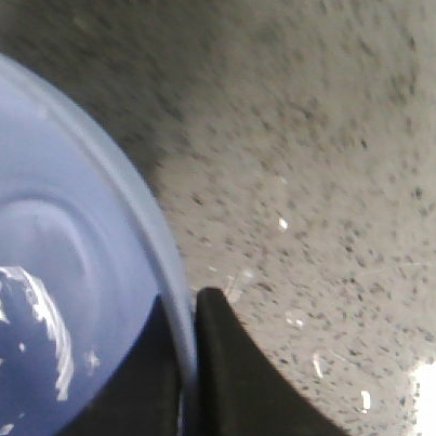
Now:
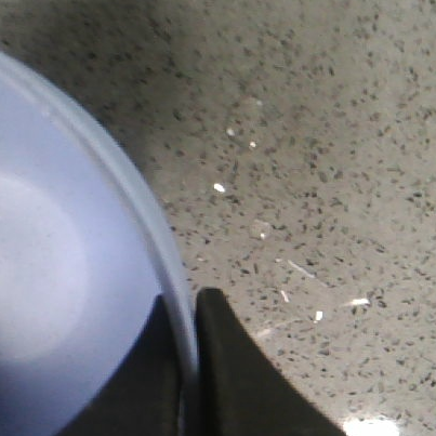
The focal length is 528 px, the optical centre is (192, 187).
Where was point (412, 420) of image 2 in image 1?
out of view
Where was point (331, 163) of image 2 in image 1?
[369, 246]
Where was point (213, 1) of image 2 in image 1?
[227, 75]
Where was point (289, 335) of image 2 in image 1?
hidden
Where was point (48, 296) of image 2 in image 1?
hidden
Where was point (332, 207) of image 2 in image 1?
[372, 292]
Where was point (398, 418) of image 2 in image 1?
out of view
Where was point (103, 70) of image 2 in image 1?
hidden
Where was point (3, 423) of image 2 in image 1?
out of view
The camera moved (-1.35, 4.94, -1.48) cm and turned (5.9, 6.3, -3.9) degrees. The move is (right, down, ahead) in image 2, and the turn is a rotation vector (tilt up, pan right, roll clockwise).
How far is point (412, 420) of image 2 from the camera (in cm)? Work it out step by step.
In image 1: out of view, so can't triangulate
Depth ~ 18.9 cm
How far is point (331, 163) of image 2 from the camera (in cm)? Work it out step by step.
In image 1: (369, 246)
Lens distortion: small
Corrected for the turn = (369, 246) rotated by (-5.9, -6.3, 3.9) degrees = (303, 309)
Disparity in y = 309 - 163 = 146 px
Pixels from centre = 309 - 187 = 122 px
Depth = (focal length * move down - pixels from centre * move ahead) / disparity = (528 * 4.94 - 122 * (-1.48)) / 146 = (2608.32 - (-180.56)) / 146 = 2788.88 / 146 = 19.1 cm
